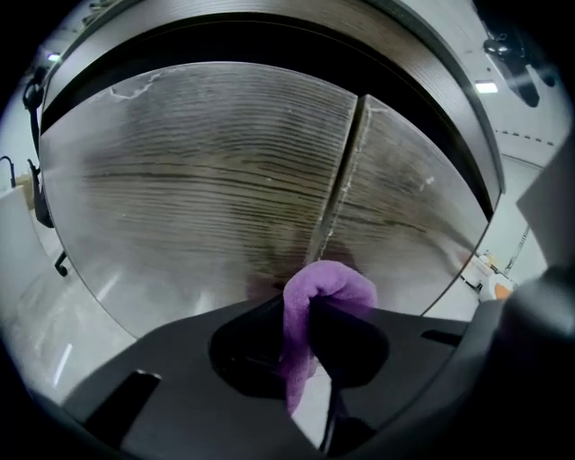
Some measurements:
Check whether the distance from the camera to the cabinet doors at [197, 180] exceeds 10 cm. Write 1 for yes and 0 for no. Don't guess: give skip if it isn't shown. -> 0
